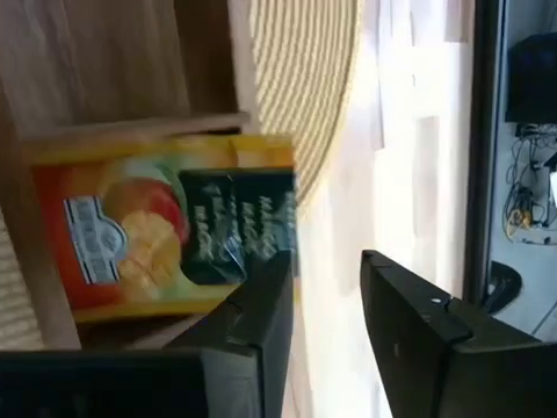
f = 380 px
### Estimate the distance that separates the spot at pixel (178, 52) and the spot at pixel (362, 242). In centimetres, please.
They're about 17.5 centimetres apart.

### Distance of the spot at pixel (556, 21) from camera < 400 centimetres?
Yes

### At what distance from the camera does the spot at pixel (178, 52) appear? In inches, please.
I'd say 6.0 inches.

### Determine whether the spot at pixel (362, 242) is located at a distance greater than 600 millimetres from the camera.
No

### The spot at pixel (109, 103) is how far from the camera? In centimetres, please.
About 14.2 centimetres.

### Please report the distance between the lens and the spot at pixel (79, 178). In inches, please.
Approximately 5.1 inches.

